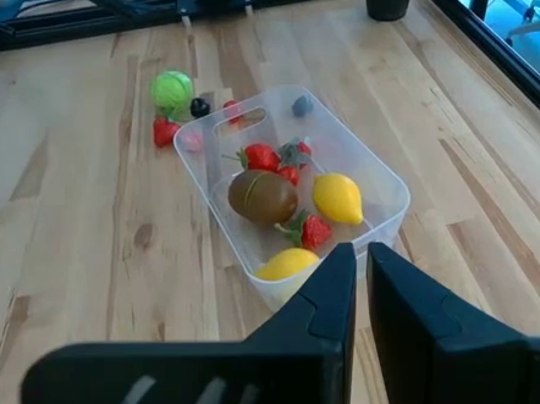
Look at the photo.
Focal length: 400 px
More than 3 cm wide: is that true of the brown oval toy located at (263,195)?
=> Yes
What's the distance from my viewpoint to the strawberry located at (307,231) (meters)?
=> Roughly 0.340 m
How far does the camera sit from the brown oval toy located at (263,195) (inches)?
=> Roughly 14.0 in
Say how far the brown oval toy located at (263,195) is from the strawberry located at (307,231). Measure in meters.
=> Roughly 0.052 m
